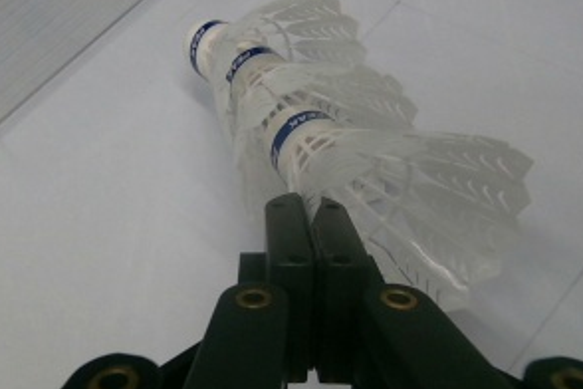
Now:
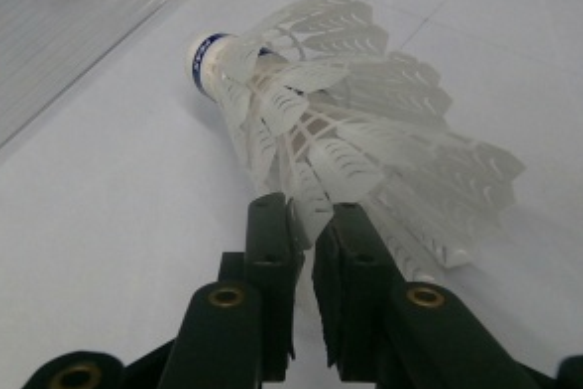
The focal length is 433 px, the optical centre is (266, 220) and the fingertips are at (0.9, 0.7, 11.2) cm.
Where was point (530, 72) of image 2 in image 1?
[486, 51]
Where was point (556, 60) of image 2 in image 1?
[508, 41]
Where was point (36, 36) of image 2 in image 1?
[43, 10]
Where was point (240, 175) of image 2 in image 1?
[233, 156]
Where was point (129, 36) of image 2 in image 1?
[130, 13]
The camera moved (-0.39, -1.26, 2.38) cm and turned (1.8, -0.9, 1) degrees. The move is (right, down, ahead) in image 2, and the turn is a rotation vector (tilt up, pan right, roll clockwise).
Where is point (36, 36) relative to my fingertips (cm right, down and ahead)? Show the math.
In image 1: (43, 10)
Lens distortion: small
With the camera's turn undone = (43, 10) rotated by (-1.8, 0.9, -1) degrees = (51, 32)
Shift in x = 51 - 36 = 15 px
Pixels from centre = 51 - 266 = -215 px
Depth = (focal length × move right - pixels from centre × move ahead) / shift = (433 × (-0.39) - (-215) × 2.38) / 15 = (-168.87 - (-511.7)) / 15 = 342.83 / 15 = 22.9 cm
Right of the camera ≈ -12.3 cm
Down from the camera ≈ -9.8 cm
Offset = (right, down, depth) - fingertips = (-12.3, -9.8, 22.9) - (0.9, 0.7, 11.2) = (-13.2, -10.5, 11.7) cm
If I closed now, would that point be between the fingertips? no
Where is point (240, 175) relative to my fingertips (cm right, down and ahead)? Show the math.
In image 1: (233, 156)
Lens distortion: small
With the camera's turn undone = (233, 156) rotated by (-1.8, 0.9, -1) degrees = (239, 170)
Shift in y = 170 - 175 = -5 px, too small to triangulate
Depth by eye ≈ 16.5 cm
Right of the camera = (x - centre x) × depth / focal length = (240 - 266) × 16.5 / 433 = -1.0 cm
Down from the camera = (y - centre y) × depth / focal length = (175 - 220) × 16.5 / 433 = -1.7 cm
Offset = (right, down, depth) - fingertips = (-1.0, -1.7, 16.5) - (0.9, 0.7, 11.2) = (-1.9, -2.4, 5.3) cm
If I closed now, would that point be between the fingertips? no
